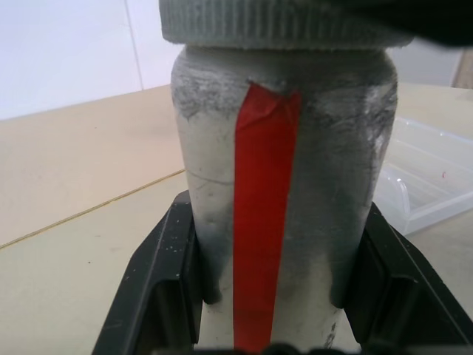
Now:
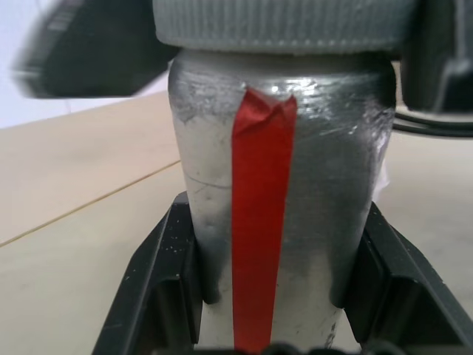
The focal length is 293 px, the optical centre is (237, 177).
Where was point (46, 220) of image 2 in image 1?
[128, 187]
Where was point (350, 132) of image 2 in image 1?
moved
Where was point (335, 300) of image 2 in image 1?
on the gripper
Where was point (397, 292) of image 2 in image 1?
on the gripper
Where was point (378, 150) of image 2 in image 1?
on the gripper
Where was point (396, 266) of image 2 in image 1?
on the gripper
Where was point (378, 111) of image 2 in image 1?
on the gripper
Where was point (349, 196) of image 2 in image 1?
on the gripper
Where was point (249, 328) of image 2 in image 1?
on the gripper
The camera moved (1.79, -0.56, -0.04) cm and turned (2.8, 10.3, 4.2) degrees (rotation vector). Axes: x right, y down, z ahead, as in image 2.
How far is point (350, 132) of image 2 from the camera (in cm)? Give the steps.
Match in image 1: it moved, so can't triangulate
Estimated depth ≈ 5.3 cm
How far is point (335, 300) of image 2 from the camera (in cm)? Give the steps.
Match in image 1: it moves with the camera, so can't triangulate
Estimated depth ≈ 7.0 cm
